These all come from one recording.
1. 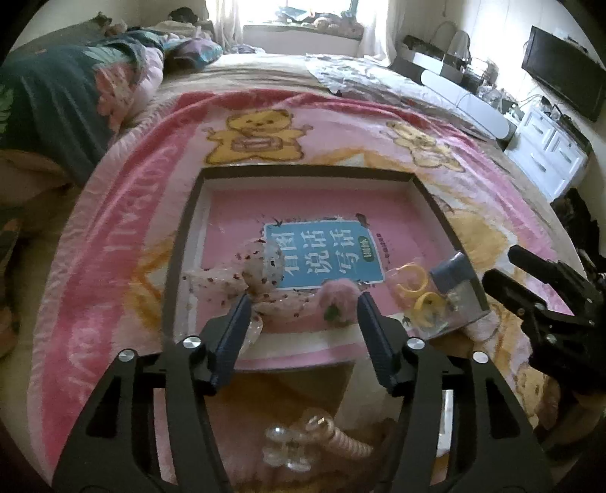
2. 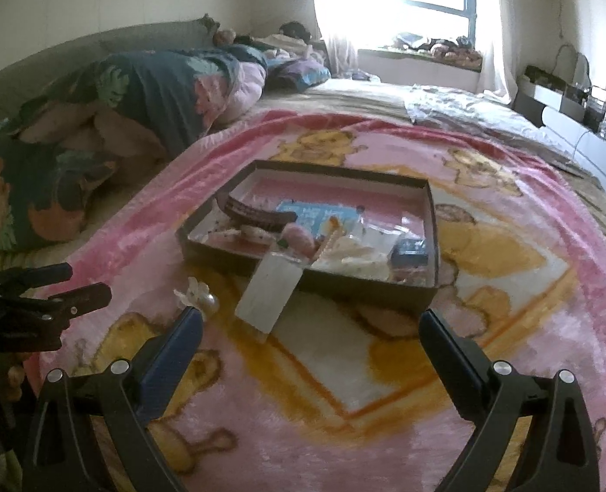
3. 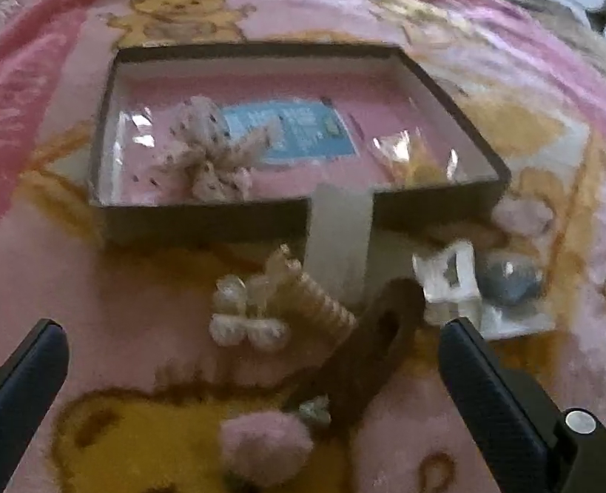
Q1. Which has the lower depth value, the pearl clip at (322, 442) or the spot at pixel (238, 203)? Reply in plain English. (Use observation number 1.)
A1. The nearer one is the pearl clip at (322, 442).

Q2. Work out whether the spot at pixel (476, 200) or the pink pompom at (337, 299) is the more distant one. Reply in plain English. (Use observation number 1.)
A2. The farther one is the spot at pixel (476, 200).

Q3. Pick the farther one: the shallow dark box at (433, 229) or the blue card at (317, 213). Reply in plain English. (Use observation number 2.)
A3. The blue card lies farther out.

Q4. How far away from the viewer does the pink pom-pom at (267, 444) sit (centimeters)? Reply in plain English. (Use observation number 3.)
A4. It's about 17.9 cm away.

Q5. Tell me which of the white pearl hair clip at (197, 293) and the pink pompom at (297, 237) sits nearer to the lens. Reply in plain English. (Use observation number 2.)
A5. The closer one is the white pearl hair clip.

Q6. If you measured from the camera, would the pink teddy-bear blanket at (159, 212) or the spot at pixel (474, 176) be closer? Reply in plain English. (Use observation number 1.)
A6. The pink teddy-bear blanket at (159, 212) is closer.

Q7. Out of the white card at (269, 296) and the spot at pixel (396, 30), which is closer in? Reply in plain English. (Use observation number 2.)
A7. The white card at (269, 296) is the nearer one.

